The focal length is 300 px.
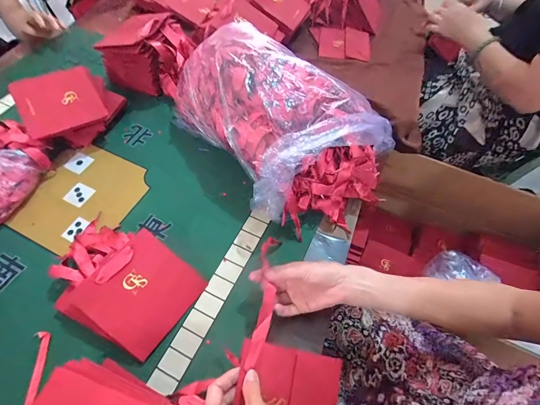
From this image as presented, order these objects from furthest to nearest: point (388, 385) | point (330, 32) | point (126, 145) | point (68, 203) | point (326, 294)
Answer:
point (330, 32), point (126, 145), point (68, 203), point (388, 385), point (326, 294)

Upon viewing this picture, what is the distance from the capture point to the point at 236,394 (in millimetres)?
357

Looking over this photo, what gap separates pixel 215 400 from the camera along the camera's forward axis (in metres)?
0.340

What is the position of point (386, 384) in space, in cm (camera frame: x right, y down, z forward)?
(18.7, 29.0, 48.2)

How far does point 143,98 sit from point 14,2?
0.644m

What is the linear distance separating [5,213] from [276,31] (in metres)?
0.713

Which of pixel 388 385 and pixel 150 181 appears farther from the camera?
pixel 150 181

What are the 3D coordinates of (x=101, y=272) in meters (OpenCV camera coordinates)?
(-0.245, 0.102, 0.437)

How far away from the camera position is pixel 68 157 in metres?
0.627

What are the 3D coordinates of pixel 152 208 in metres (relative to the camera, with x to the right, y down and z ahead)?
(-0.222, 0.012, 0.568)

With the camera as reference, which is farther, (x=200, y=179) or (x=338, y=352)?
(x=200, y=179)

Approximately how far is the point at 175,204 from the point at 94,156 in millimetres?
214

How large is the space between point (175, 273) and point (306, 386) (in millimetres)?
251

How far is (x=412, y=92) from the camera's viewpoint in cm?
82.1

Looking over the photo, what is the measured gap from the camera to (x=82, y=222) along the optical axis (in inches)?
21.48

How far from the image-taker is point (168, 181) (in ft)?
1.966

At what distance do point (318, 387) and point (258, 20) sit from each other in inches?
31.42

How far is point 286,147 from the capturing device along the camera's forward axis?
1.526 ft

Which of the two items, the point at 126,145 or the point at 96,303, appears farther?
the point at 126,145

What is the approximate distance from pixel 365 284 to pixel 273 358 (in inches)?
6.18

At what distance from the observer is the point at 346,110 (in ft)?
1.757

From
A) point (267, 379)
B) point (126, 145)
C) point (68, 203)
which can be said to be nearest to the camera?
point (267, 379)

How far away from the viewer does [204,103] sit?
551 millimetres
